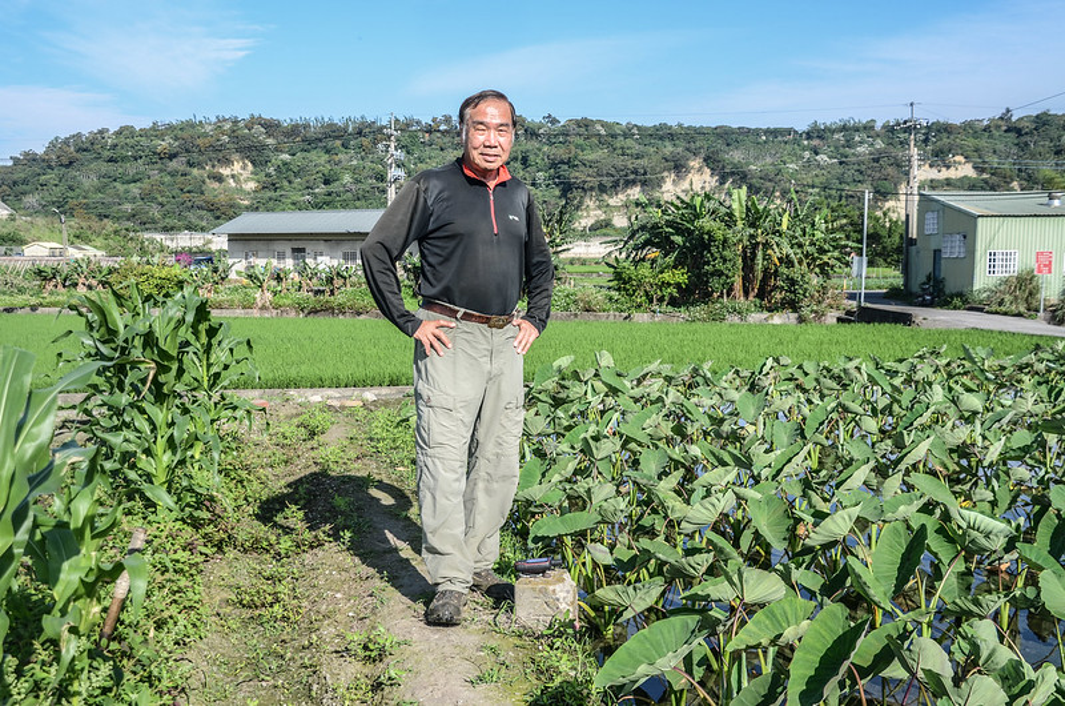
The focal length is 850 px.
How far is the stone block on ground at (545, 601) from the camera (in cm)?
339.3
